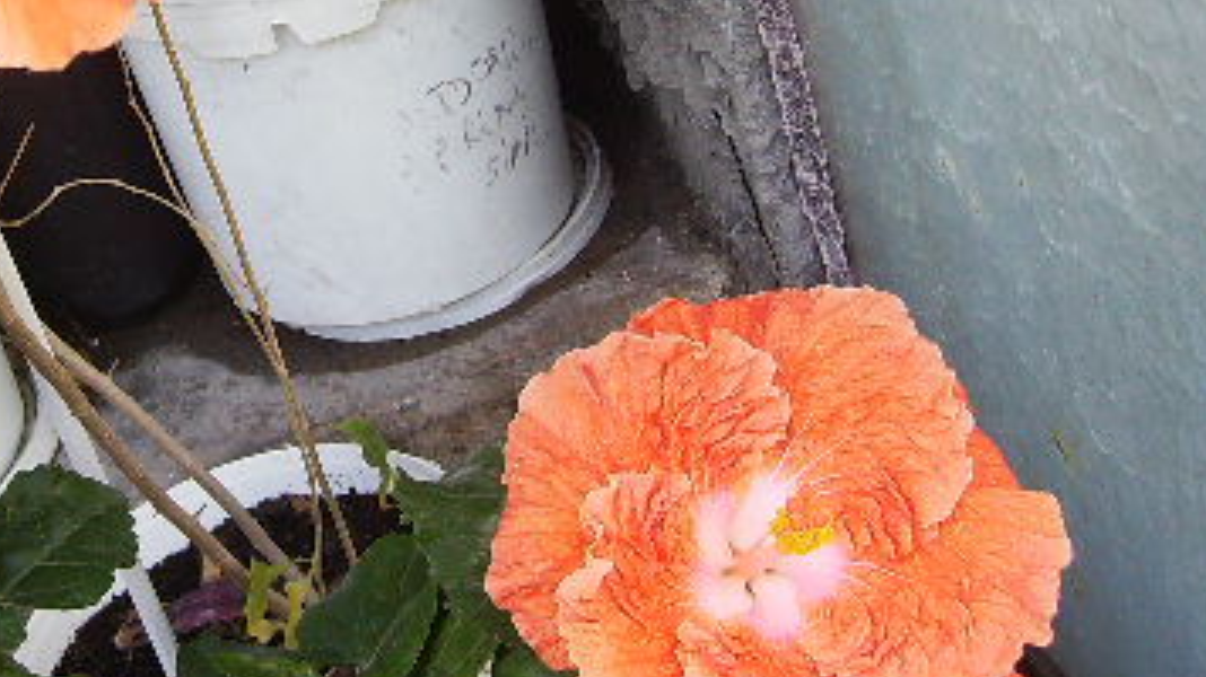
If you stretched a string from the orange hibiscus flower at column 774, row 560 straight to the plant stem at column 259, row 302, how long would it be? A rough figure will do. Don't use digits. twenty-two centimetres
